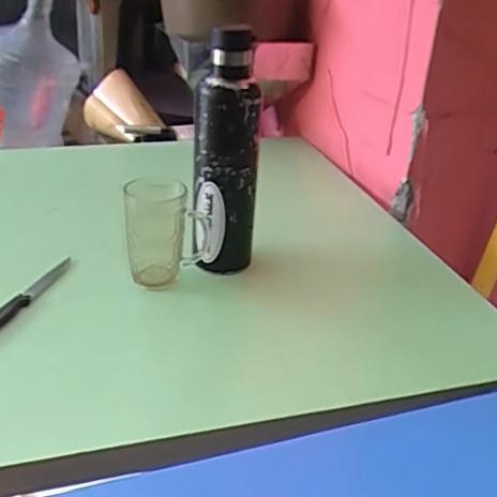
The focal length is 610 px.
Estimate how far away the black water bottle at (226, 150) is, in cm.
76.1
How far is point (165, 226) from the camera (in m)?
0.76
